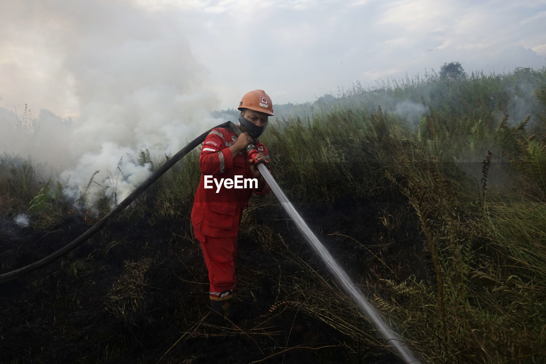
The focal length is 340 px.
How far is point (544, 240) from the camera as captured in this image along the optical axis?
2072mm

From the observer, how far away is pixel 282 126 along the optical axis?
6.29m

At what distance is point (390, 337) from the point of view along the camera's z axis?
6.27 ft

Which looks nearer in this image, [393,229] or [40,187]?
[393,229]

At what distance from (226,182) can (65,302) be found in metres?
1.86

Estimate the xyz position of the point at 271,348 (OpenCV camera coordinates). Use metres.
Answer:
(-0.01, 1.10, 2.26)

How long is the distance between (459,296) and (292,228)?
2.47 metres

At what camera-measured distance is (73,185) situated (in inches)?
238

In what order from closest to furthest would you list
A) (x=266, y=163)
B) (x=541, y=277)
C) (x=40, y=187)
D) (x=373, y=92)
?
(x=541, y=277) → (x=266, y=163) → (x=40, y=187) → (x=373, y=92)

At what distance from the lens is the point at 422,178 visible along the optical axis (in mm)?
3607

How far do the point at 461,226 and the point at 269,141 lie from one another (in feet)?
11.1

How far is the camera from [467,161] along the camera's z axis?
383 centimetres

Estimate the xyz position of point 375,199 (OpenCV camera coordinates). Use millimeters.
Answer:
(1208, 206, 4051)

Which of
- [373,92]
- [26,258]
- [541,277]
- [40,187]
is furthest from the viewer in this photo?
[373,92]

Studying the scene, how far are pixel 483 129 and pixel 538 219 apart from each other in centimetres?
213

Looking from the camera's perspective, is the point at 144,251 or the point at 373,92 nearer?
the point at 144,251

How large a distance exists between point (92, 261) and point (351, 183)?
305 cm

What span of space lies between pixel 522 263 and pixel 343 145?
286cm

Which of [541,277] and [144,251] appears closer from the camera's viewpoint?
[541,277]

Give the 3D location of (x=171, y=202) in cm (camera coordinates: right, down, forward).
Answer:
(-135, 27, 459)

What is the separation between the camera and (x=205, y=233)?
267 cm

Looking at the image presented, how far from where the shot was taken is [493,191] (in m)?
3.00

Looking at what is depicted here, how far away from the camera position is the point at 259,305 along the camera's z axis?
9.14ft
